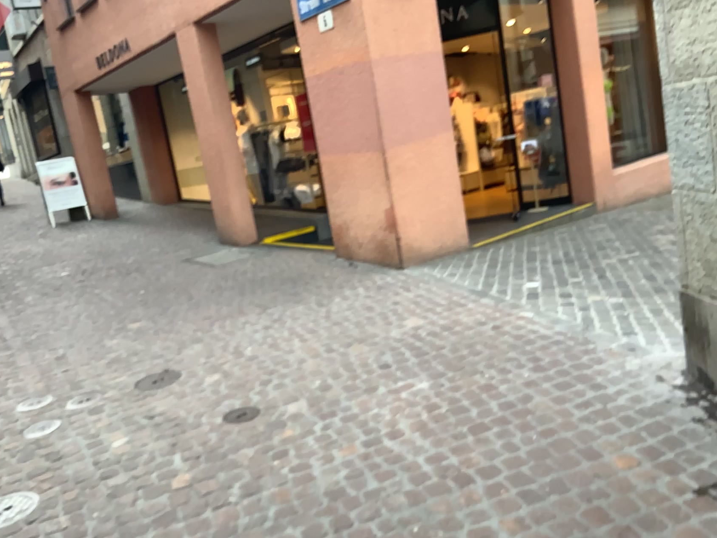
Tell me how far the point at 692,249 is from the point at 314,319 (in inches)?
107

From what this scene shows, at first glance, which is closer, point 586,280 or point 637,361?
point 637,361

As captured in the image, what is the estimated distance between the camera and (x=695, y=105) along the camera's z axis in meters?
2.69

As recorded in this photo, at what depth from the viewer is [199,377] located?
419cm

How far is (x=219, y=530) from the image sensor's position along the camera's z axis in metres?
2.59

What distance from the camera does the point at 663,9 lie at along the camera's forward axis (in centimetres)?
280

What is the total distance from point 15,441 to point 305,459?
1.76 metres

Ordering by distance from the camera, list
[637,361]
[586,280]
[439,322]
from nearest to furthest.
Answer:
[637,361]
[439,322]
[586,280]

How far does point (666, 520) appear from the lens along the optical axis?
2252mm

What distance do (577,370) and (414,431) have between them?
928 millimetres

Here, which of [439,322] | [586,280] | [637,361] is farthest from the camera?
[586,280]

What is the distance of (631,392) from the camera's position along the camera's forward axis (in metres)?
3.11

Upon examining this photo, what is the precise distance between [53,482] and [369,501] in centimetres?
155

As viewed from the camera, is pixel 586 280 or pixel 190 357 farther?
pixel 586 280

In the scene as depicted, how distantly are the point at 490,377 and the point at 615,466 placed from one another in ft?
3.32

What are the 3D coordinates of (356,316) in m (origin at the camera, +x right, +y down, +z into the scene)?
(-0.01, 0.34, 4.89)

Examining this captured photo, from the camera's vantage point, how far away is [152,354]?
15.5 ft

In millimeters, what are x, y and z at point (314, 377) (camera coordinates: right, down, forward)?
(-248, 615, 3915)

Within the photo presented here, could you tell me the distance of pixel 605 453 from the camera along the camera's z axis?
2.67 metres

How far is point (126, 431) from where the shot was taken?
11.8 feet

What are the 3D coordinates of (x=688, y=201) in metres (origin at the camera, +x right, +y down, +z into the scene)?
(1.35, -0.28, 2.85)

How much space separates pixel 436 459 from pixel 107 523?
1.35m
